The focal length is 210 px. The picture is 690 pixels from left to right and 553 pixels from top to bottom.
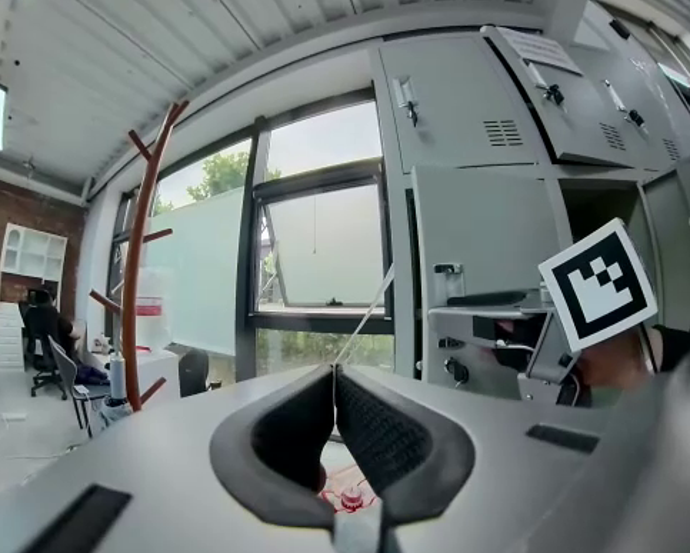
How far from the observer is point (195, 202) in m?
1.761

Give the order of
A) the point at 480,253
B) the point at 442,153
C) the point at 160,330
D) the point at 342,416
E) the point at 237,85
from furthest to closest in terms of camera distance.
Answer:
1. the point at 237,85
2. the point at 160,330
3. the point at 442,153
4. the point at 480,253
5. the point at 342,416

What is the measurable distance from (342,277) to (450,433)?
131.0 centimetres

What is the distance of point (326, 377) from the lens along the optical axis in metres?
0.102

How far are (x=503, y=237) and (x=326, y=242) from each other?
3.822ft

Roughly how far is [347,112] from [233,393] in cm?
176.3

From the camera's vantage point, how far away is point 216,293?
61.42 inches

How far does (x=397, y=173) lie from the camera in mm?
367

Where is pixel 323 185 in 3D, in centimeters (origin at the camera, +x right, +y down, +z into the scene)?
(-13.4, -58.0, 129.7)

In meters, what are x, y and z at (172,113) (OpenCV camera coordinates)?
(-0.490, -0.455, 0.411)

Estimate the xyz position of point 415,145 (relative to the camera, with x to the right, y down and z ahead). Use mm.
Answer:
(136, -249, 362)

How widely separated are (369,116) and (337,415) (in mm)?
1668

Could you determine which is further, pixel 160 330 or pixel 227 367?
pixel 227 367

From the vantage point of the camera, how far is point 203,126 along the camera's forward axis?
1.491 metres

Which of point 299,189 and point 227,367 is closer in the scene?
point 299,189

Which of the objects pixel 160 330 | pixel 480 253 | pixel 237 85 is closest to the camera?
pixel 480 253

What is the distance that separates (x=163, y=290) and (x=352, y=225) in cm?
124.5

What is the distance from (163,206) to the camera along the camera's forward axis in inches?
79.15

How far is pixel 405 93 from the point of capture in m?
0.376

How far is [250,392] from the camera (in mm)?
77

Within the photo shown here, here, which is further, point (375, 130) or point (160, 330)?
point (375, 130)

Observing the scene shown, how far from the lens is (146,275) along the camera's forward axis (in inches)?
39.41

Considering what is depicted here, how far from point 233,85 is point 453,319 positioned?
6.851 ft
